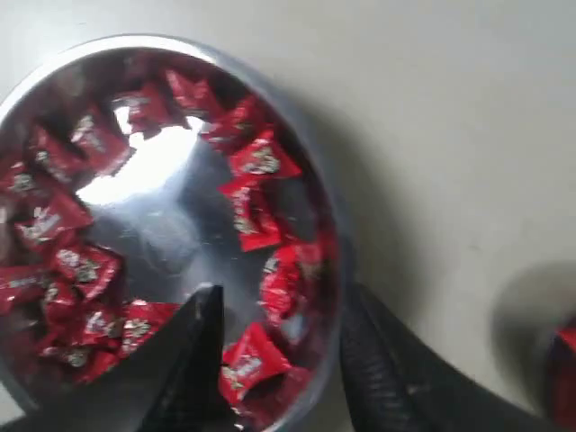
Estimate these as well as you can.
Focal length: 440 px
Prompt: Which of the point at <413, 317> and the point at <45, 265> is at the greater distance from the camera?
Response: the point at <45, 265>

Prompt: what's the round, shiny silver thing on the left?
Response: it's a metal bowl.

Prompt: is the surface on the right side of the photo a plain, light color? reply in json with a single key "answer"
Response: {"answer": "yes"}

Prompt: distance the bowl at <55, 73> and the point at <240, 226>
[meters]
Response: around 0.133 m

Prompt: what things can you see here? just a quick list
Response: metal bowl, small red wrapped pieces, dark gripper fingers, pale surface

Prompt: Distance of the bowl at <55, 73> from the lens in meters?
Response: around 0.247 m

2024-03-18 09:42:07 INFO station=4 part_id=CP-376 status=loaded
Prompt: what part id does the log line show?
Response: the part id in the log is CP-376.

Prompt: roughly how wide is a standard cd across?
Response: about 12 cm

